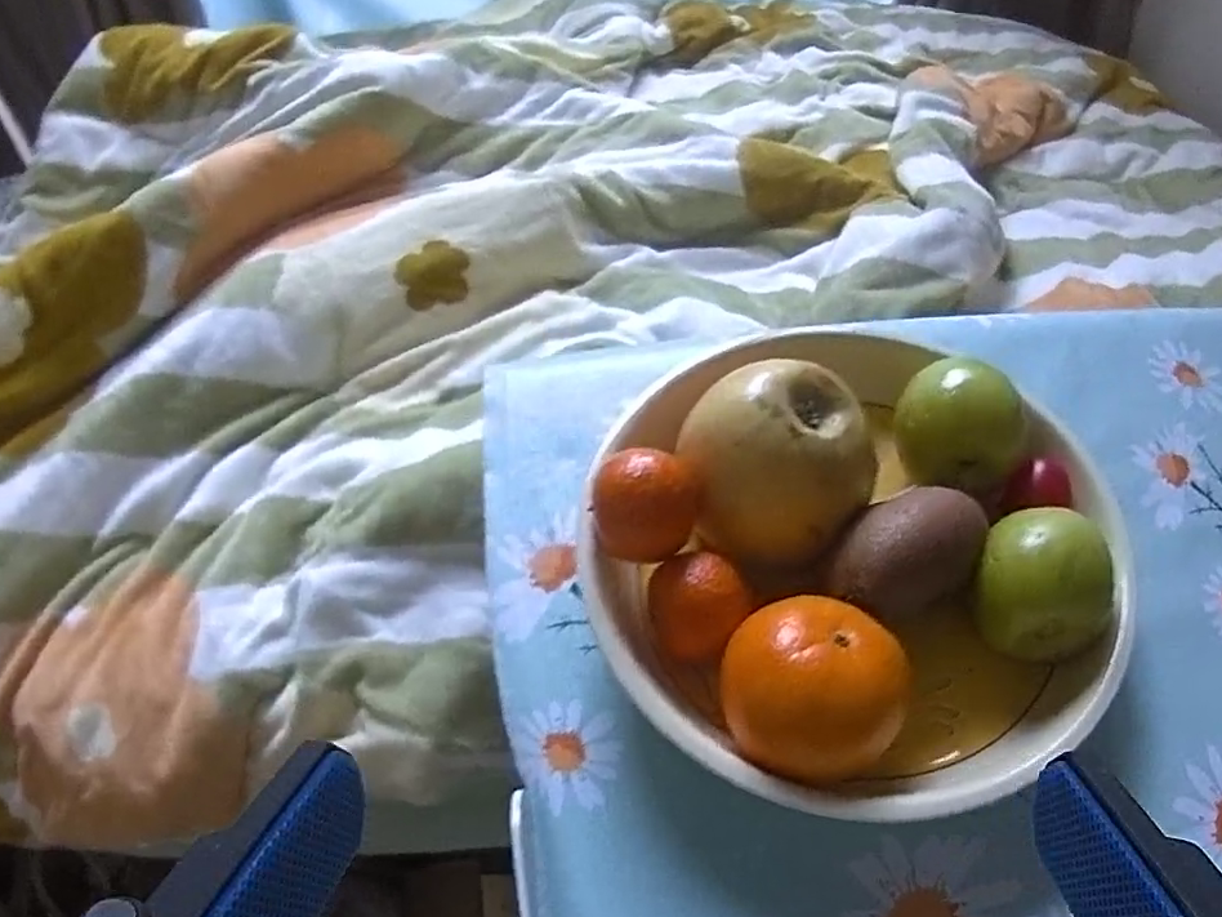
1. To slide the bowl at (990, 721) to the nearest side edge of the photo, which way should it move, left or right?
right
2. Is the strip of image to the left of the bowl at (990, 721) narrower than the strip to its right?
no
